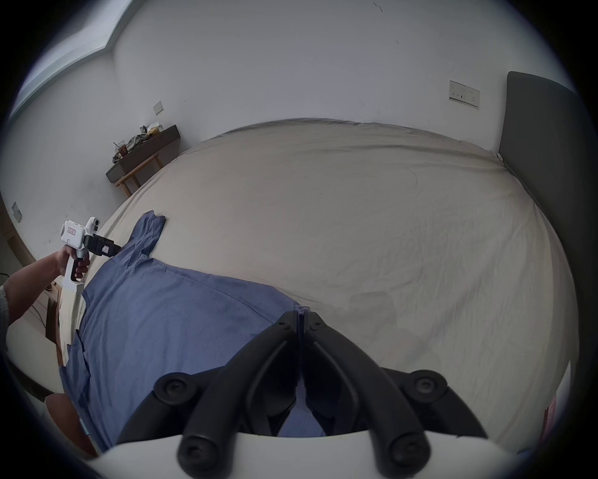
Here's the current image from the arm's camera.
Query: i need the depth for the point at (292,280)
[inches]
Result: ~8.8 in
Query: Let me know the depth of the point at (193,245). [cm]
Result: ~30.5 cm
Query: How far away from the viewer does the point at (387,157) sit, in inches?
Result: ~16.4 in
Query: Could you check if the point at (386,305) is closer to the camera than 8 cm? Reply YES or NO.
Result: NO
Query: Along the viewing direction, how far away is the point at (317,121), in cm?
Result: ~79.3 cm
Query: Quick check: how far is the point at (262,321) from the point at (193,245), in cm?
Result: ~21.4 cm
